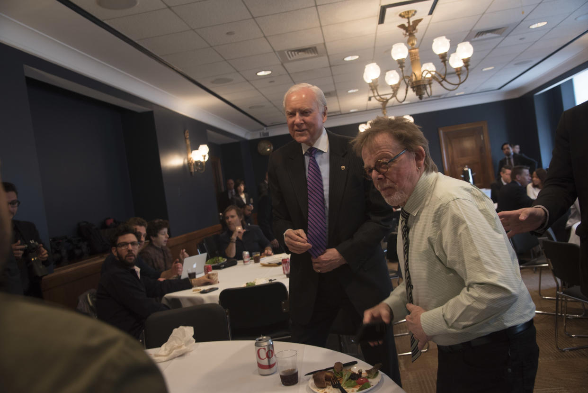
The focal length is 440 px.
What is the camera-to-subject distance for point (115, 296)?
9.89 feet

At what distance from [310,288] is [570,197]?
1.10 meters

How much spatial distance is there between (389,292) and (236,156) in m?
10.7

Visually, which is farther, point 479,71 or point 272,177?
point 479,71

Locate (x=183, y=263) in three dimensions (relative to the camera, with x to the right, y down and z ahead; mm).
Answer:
(-920, 562, 3654)

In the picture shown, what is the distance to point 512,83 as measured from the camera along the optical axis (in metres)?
11.2

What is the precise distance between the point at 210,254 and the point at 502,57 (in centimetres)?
660

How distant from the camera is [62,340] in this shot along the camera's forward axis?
13.7 inches

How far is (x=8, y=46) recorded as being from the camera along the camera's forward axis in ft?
13.2

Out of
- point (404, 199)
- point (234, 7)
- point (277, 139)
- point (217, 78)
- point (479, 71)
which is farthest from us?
point (277, 139)

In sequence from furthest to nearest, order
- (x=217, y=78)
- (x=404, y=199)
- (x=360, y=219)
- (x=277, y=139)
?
(x=277, y=139) → (x=217, y=78) → (x=360, y=219) → (x=404, y=199)

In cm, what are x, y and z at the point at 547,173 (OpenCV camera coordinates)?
(102, -9, 176)

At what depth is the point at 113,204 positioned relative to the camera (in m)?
6.60

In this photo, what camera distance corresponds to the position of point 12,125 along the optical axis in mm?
3959

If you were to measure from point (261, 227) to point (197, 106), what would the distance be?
2.91m

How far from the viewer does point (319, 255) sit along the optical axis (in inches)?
75.5

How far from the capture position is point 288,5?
14.7 ft

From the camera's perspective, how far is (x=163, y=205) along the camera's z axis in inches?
271

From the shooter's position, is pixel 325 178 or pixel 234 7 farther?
pixel 234 7

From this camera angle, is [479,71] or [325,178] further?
[479,71]

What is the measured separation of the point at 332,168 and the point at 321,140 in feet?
0.52

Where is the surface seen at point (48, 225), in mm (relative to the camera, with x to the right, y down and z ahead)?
(-2998, 353, 5340)

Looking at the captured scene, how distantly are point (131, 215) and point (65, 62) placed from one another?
9.25 ft
